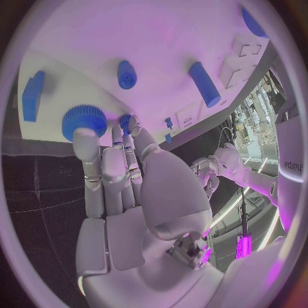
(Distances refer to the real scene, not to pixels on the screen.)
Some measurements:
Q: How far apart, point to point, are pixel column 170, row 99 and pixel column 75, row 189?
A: Approx. 68.2 cm.
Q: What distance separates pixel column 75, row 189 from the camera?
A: Approx. 44.1 cm.
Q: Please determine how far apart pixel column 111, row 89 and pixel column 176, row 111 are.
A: Approx. 12.8 cm.
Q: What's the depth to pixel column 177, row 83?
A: Approx. 9.5 cm.
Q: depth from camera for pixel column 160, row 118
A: Approx. 16.9 cm.
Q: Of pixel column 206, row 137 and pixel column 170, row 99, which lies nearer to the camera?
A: Pixel column 170, row 99.
